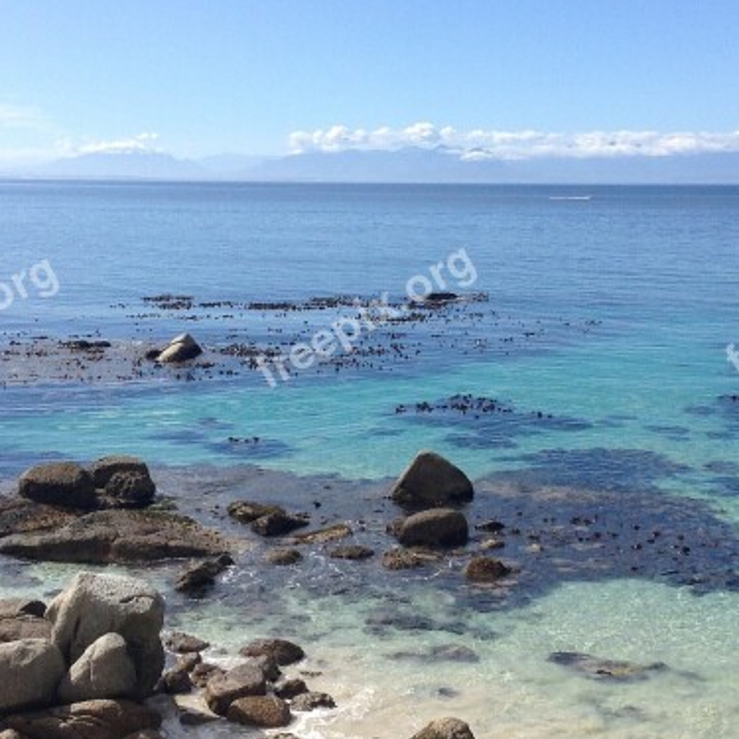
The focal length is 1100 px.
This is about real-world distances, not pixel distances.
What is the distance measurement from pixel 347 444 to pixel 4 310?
129 feet

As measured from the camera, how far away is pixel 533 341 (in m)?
55.5

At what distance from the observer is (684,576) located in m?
23.8

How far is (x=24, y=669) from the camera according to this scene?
17.2 metres

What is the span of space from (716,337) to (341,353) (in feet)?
64.9

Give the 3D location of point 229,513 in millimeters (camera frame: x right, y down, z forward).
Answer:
(-3567, 3682, 28350)

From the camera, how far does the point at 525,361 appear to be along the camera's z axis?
164 ft

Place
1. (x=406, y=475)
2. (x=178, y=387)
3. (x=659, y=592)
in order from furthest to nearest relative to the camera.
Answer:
(x=178, y=387)
(x=406, y=475)
(x=659, y=592)

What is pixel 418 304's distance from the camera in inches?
2718

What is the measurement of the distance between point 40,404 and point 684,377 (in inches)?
1016

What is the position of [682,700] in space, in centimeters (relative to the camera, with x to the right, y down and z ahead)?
(517, 547, 1797)

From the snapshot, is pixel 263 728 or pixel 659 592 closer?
pixel 263 728

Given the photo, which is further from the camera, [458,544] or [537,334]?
[537,334]

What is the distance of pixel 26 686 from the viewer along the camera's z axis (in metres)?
17.2

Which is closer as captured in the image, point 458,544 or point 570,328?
point 458,544

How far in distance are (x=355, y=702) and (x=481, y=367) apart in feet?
103

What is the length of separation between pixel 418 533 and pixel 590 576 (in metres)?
4.24

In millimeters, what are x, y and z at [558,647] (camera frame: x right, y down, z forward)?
(3498, 5138, 20220)

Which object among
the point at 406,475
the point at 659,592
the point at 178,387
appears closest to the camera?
the point at 659,592

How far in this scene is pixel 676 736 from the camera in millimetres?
16816

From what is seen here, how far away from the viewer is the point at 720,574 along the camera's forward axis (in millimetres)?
23925

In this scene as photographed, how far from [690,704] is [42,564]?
1498cm

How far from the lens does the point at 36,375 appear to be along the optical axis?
4678cm
